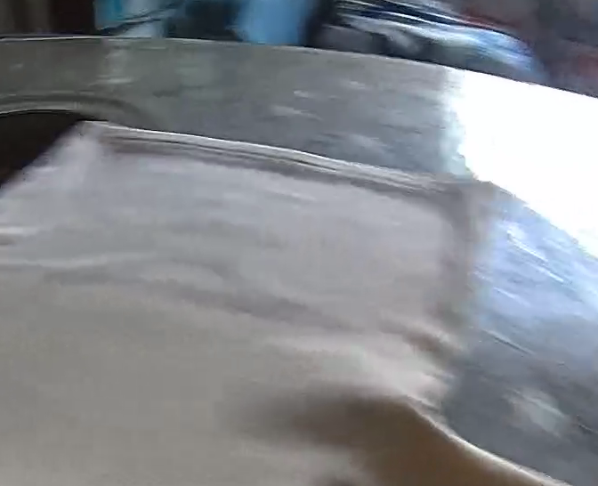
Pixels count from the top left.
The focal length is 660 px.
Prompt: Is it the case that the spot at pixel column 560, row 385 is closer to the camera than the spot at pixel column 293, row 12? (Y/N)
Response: Y.

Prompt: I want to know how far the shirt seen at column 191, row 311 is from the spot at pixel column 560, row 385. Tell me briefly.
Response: Straight line: 6.2 inches.

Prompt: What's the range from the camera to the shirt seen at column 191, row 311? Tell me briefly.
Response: Approximately 10.9 inches.

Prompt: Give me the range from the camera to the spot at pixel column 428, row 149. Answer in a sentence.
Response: It's 17.1 inches away.

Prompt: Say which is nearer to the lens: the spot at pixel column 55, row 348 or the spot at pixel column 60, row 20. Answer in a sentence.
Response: The nearer one is the spot at pixel column 55, row 348.

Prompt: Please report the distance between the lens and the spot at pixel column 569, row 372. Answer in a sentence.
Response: I'd say 10.0 inches.

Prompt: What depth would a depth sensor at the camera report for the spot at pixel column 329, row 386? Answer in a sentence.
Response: I'd say 9.4 inches.

